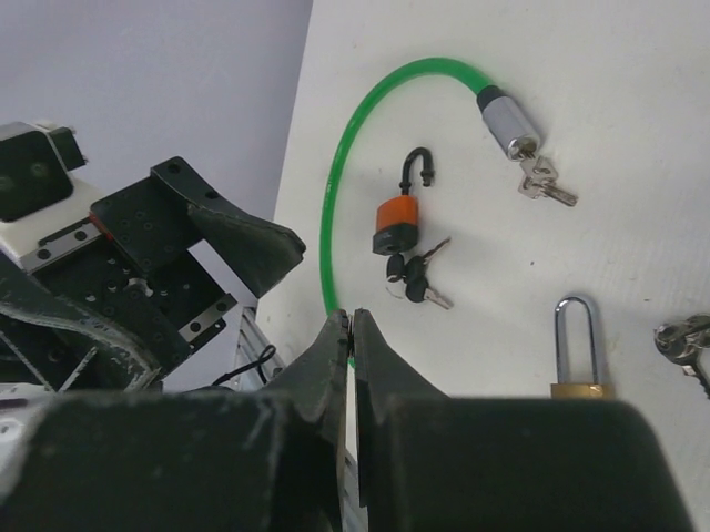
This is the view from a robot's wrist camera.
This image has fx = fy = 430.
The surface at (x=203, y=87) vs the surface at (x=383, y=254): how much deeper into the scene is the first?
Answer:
0.277 m
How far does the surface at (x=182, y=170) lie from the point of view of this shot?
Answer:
0.257 m
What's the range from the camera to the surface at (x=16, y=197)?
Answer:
0.223 m
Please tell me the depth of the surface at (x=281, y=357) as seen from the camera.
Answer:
0.604 m
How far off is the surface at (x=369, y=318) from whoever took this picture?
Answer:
0.133 m
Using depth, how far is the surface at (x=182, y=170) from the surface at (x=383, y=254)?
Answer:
0.183 m
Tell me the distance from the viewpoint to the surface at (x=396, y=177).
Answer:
0.395 m
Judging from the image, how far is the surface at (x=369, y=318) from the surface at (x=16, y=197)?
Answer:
0.210 m
